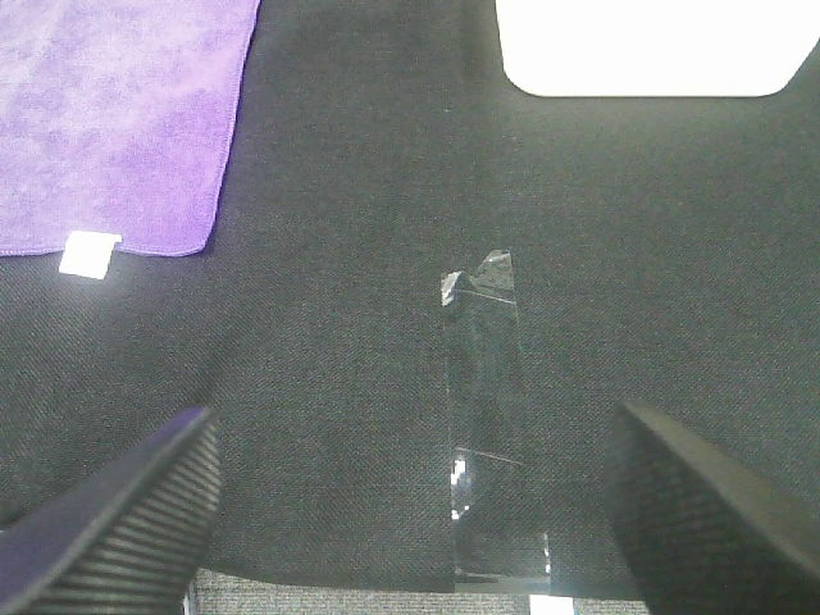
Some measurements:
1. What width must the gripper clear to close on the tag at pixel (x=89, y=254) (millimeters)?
About 28 millimeters.
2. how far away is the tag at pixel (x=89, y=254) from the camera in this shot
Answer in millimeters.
About 383 millimeters.
